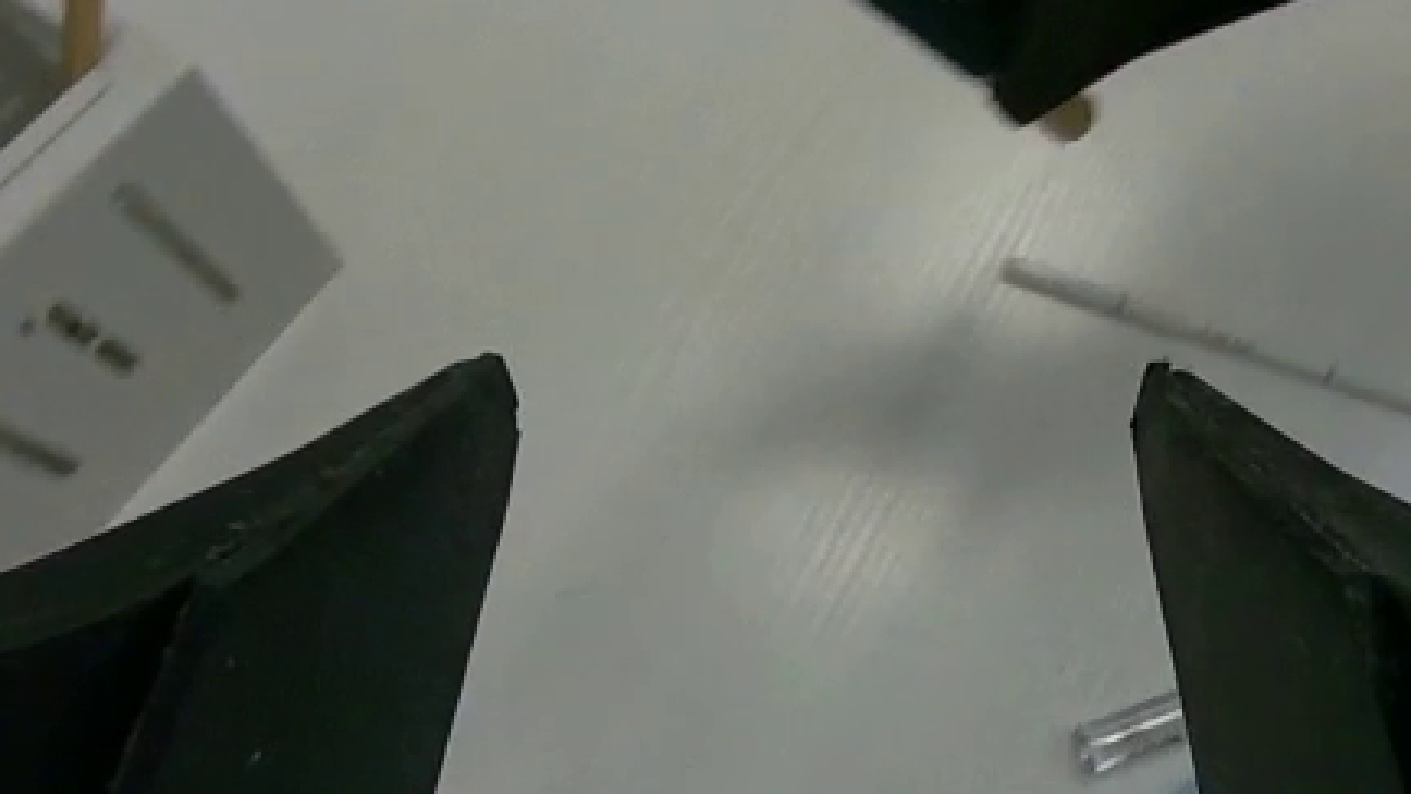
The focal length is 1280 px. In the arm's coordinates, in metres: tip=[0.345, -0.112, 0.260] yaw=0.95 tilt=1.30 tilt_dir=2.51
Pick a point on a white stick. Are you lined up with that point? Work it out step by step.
White stick: at (1099, 298)
Where the gripper would land if lowered straight down: (836, 654)
Gap right in the picture ≈ 0.089 m
Gap up in the picture ≈ 0.115 m
Picture right, in the arm's axes = (cos(yaw), sin(yaw)) = (cos(0.95), sin(0.95)) = (0.582, 0.813)
Picture up, in the arm's axes = (-sin(yaw), cos(yaw)) = (-0.813, 0.582)
Move = gap right × picture right + gap up × picture up = 0.089 × (0.582, 0.813) + 0.115 × (-0.813, 0.582) = (-0.042, 0.139) m
Goal = tip + move = (0.345, -0.112) + (-0.042, 0.139) = (0.303, 0.027) m
Distance to move = √((-0.042)² + 0.139²) = 0.145 m
Lined up (within 0.02 m)? 0.145 ≥ 0.02, so no
